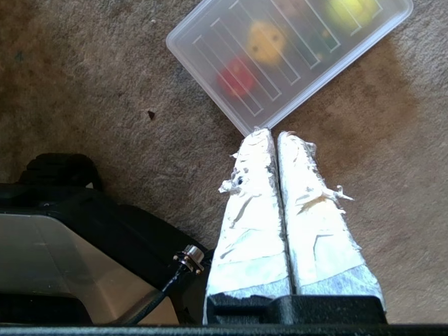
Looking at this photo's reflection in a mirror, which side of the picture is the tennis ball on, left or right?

left

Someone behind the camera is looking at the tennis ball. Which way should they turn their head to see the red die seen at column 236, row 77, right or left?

left

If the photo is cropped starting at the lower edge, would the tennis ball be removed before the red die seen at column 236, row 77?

no

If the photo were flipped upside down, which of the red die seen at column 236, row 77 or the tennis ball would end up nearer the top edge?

the red die

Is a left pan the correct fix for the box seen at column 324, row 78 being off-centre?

no

